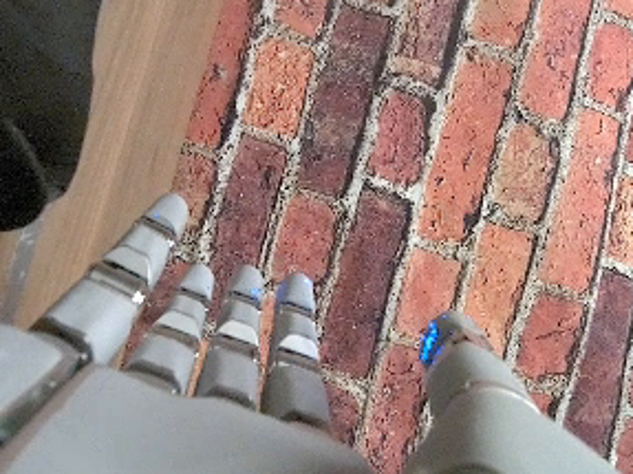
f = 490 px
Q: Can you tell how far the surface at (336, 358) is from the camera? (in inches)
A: about 20.2 inches
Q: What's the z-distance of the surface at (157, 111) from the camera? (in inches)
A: about 14.8 inches
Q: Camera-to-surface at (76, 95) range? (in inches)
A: about 6.3 inches
